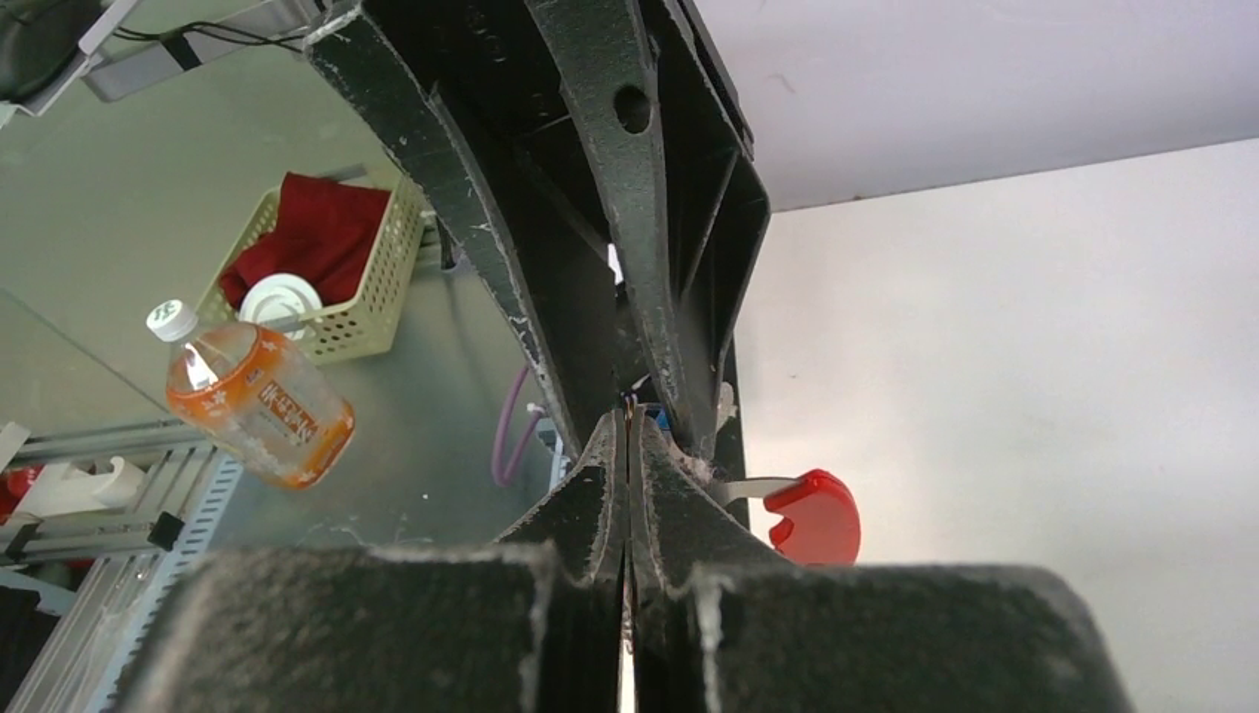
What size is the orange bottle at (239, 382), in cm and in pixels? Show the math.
Physical span ≈ 19.4 cm
Endpoints: (152, 314), (336, 458)
Span in pixels = sqrt((336 - 152)^2 + (458 - 314)^2) = 234 px
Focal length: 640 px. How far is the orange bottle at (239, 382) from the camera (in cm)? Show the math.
Distance = focal length * physical span / span in pixels = 640 * 19.4 / 234 = 53.1 cm
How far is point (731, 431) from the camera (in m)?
0.549
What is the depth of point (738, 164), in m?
0.171
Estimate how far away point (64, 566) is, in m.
0.618
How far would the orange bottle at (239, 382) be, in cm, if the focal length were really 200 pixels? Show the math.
Distance = focal length * physical span / span in pixels = 200 * 19.4 / 234 = 16.6 cm
